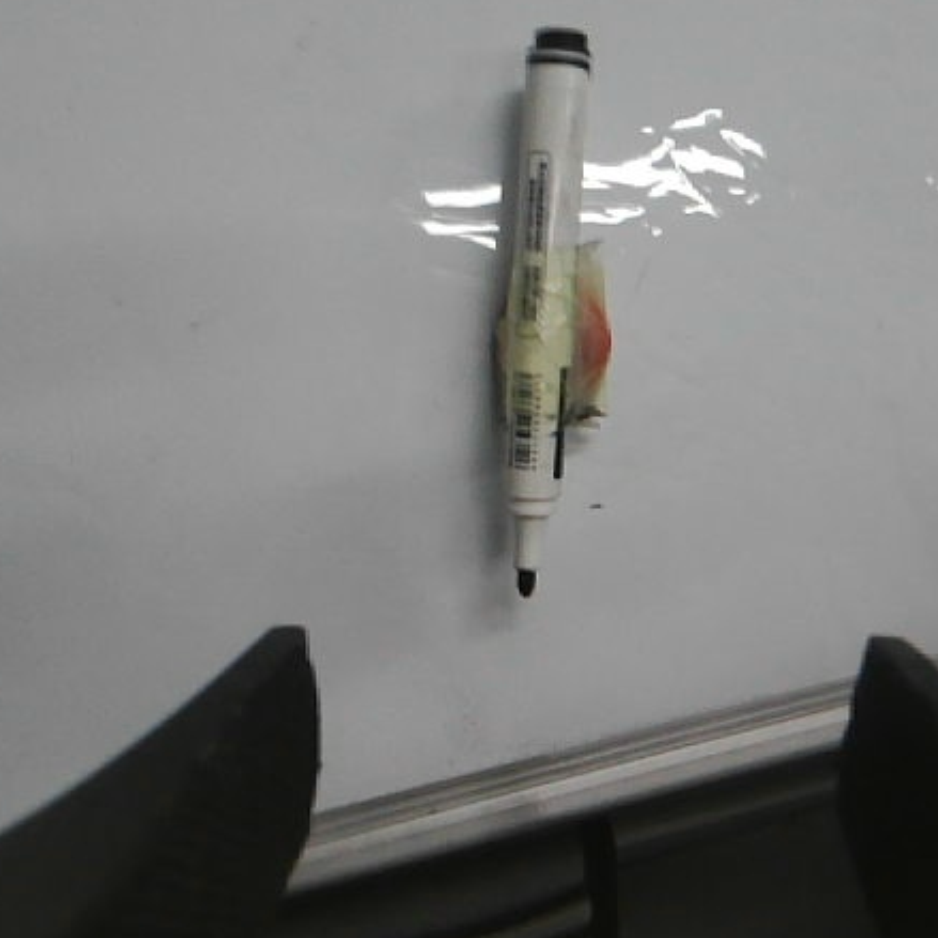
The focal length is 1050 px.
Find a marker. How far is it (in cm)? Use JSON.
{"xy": [537, 321], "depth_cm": 24.7}
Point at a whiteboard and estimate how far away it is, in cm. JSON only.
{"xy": [928, 197], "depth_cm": 29.3}
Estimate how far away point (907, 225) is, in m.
0.293
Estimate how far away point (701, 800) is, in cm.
39.6
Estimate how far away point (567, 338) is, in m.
0.252
